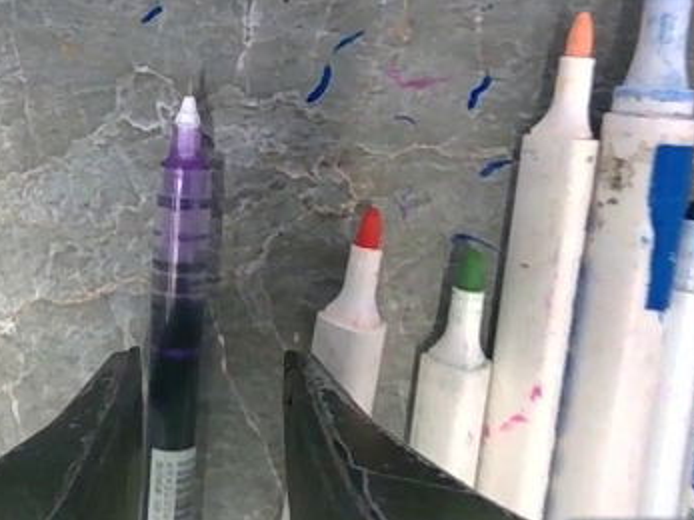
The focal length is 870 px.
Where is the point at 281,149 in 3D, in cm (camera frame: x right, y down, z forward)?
(-1.2, -2.0, 15.3)

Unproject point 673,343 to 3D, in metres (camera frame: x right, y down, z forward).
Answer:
(0.056, 0.015, 0.161)

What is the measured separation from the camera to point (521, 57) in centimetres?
15.6

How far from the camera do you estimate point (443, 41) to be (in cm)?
15.3

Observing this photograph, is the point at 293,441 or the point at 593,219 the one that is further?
the point at 593,219

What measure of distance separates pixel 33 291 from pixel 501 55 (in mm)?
93

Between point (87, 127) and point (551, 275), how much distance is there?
84 millimetres

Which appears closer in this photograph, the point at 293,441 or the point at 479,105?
the point at 293,441

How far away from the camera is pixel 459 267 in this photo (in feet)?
0.53

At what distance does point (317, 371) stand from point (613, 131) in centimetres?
6.4

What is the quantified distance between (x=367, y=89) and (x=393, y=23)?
1.2 centimetres

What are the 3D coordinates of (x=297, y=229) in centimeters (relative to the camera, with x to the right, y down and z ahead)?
(-1.0, -0.6, 15.7)

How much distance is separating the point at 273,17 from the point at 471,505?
0.10m

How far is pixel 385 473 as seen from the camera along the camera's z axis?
92 millimetres

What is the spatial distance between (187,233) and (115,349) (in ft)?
0.09

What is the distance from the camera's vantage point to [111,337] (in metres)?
0.16

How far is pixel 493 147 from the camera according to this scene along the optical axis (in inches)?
6.22

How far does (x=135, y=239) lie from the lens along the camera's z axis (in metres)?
0.15

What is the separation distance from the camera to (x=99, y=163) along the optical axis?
15.0cm

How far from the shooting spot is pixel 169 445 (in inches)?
5.95

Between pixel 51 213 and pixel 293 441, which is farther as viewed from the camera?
pixel 51 213
